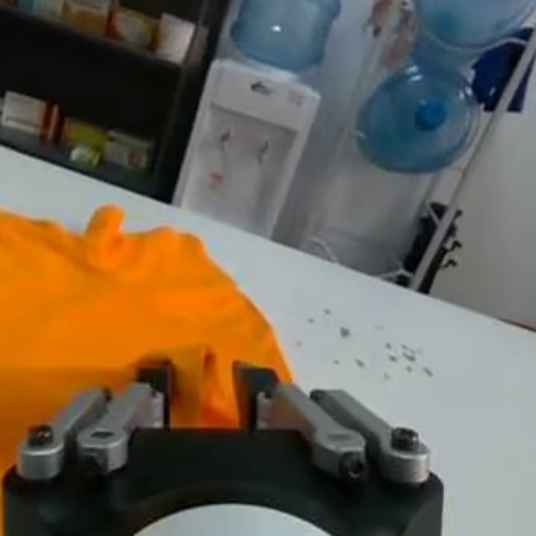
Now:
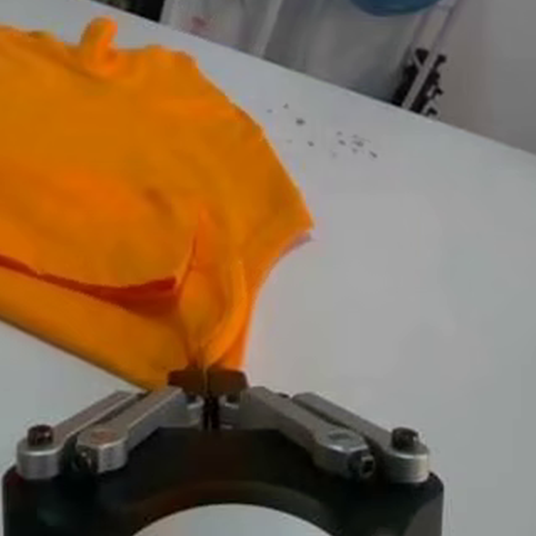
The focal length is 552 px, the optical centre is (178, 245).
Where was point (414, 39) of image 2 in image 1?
[428, 193]
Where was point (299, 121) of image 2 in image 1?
[344, 332]
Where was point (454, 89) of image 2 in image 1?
[471, 240]
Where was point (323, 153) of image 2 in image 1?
[375, 376]
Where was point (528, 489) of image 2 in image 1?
out of view
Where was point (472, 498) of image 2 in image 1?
out of view
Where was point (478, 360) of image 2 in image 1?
out of view
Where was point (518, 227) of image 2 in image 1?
out of view
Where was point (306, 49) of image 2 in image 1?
[322, 203]
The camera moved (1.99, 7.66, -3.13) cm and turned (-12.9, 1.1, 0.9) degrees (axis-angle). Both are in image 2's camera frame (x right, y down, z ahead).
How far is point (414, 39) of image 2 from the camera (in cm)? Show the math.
Same point in image 1: (428, 193)
Lens distortion: small
Without the rotation = (428, 193) rotated by (12.9, -1.1, -0.9) degrees = (425, 60)
Disparity in y = 60 - 39 = 21 px
Pixels from centre = 60 - 245 = -185 px
Depth = (focal length × move down - pixels from centre × move ahead) / disparity = (552 × 7.66 - (-185) × (-3.13)) / 21 = (4228.32 - 579.05) / 21 = 3649.27 / 21 = 173.8 cm
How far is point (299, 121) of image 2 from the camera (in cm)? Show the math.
Same point in image 1: (344, 332)
Lens distortion: small
Without the rotation = (344, 332) rotated by (12.9, -1.1, -0.9) degrees = (331, 204)
Disparity in y = 204 - 121 = 83 px
Pixels from centre = 204 - 245 = -41 px
Depth = (focal length × move down - pixels from centre × move ahead) / disparity = (552 × 7.66 - (-41) × (-3.13)) / 83 = (4228.32 - 128.33) / 83 = 4099.99 / 83 = 49.4 cm
